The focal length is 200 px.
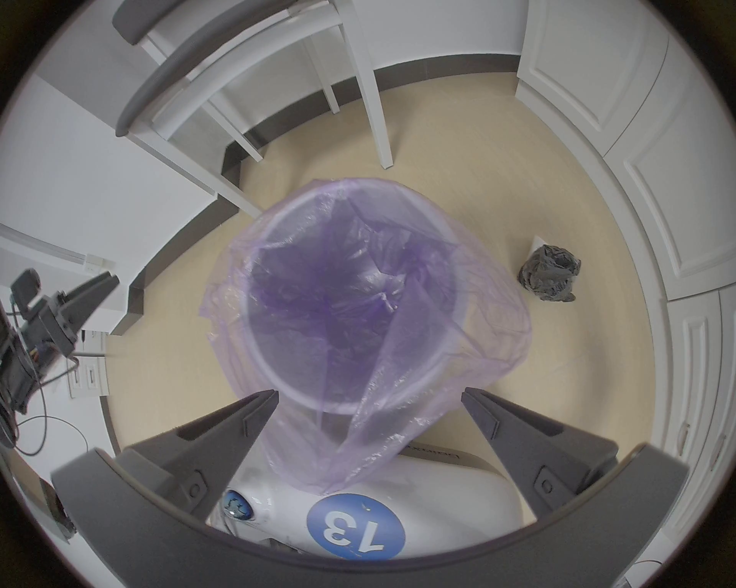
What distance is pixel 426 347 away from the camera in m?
0.15

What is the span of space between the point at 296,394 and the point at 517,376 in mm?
403

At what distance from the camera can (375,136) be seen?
0.37m

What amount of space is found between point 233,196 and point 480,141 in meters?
0.63

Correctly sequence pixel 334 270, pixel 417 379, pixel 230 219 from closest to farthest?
pixel 417 379 → pixel 334 270 → pixel 230 219

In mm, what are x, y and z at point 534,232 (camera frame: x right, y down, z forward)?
(378, -139, 353)

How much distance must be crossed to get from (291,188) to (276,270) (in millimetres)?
434

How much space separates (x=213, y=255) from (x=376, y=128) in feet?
2.04

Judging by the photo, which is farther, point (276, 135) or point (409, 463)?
point (276, 135)

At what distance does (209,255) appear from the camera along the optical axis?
0.57 m

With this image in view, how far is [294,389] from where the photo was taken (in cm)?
16.8

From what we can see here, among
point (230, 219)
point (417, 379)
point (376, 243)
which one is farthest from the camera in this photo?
point (230, 219)

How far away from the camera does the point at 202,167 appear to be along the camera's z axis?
246mm

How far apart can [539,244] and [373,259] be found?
1.130 ft

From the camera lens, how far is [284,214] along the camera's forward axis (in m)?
0.20

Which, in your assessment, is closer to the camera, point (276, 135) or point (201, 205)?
point (201, 205)

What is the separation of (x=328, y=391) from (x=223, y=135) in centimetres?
88.3

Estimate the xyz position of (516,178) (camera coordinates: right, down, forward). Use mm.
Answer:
(374, -291, 379)

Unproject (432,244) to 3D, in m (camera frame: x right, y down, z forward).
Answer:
(0.057, -0.044, 0.166)

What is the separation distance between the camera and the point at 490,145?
1.338ft

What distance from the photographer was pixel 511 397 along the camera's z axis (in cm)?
31.6

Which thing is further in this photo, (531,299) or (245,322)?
(531,299)

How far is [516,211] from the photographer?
36.9 cm
